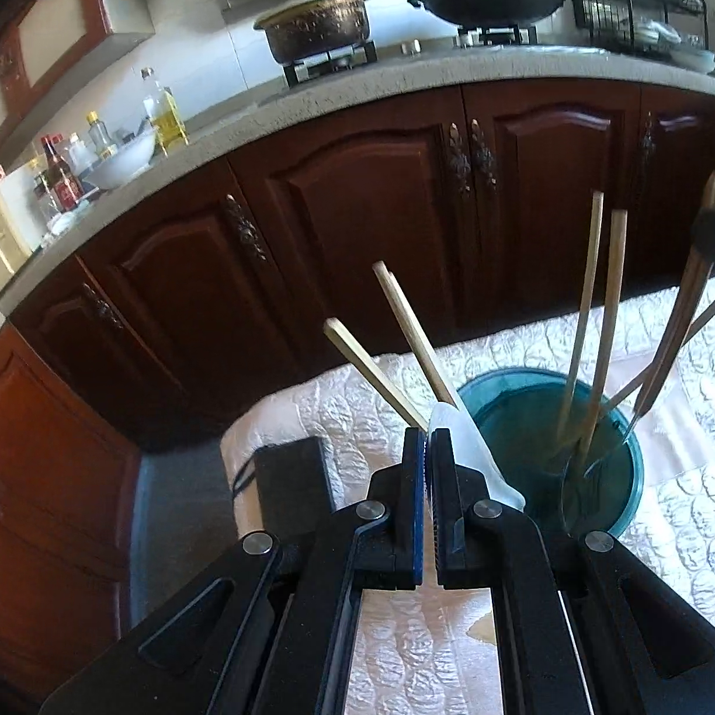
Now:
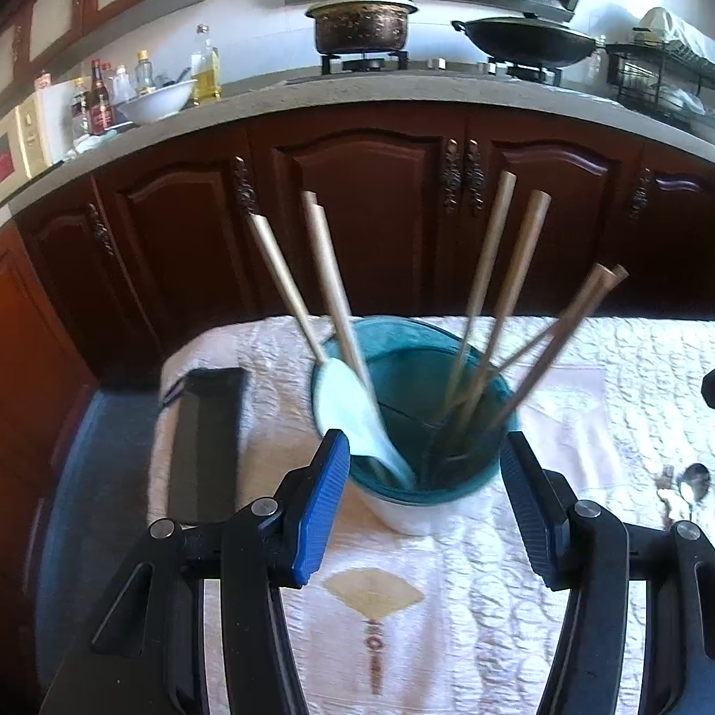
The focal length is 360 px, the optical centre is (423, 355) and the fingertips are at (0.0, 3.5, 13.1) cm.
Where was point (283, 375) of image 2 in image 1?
[364, 436]
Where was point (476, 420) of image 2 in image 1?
[592, 450]
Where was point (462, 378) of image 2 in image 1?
[572, 414]
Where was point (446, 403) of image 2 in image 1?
[557, 440]
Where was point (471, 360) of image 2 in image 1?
[579, 393]
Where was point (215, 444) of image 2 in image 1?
[310, 517]
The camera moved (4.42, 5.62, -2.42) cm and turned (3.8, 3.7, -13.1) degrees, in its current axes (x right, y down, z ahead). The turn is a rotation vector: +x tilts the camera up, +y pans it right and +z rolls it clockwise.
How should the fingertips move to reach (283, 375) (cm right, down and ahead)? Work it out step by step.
In image 1: (364, 436)
Lens distortion: small
Without the rotation = (364, 436) rotated by (-3.8, -3.7, 13.1) degrees = (319, 444)
Disparity in y = 444 - 375 = 69 px
Pixels from centre = 444 - 355 = 89 px
Depth = (focal length · move down - pixels from centre · move ahead) / disparity = (360 · 5.62 - 89 · (-2.42)) / 69 = (2023.2 - (-215.38)) / 69 = 2238.58 / 69 = 32.4 cm
Right of the camera ≈ -13.4 cm
Down from the camera ≈ 2.0 cm
Offset = (right, down, depth) - fingertips = (-13.4, 2.0, 32.4) - (0.0, 3.5, 13.1) = (-13.4, -1.5, 19.3) cm
Would the fingertips close on that exact spot? no
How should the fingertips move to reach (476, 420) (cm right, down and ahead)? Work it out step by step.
In image 1: (592, 450)
Lens distortion: too large to triangulate
Depth by eye ≈ 22.9 cm
Right of the camera = (x - centre x) · depth / focal length = (476 - 423) · 22.9 / 360 = 3.4 cm
Down from the camera = (y - centre y) · depth / focal length = (420 - 355) · 22.9 / 360 = 4.1 cm
Offset = (right, down, depth) - fingertips = (3.4, 4.1, 22.9) - (0.0, 3.5, 13.1) = (3.4, 0.6, 9.8) cm
Would the fingertips close on that exact spot? no
